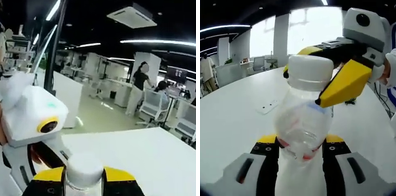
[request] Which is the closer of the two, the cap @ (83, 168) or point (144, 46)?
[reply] cap @ (83, 168)
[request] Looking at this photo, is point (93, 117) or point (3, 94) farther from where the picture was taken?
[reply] point (93, 117)
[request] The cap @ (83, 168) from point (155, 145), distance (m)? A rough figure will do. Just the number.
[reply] 0.6
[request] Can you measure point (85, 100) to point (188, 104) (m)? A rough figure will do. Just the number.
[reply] 3.0
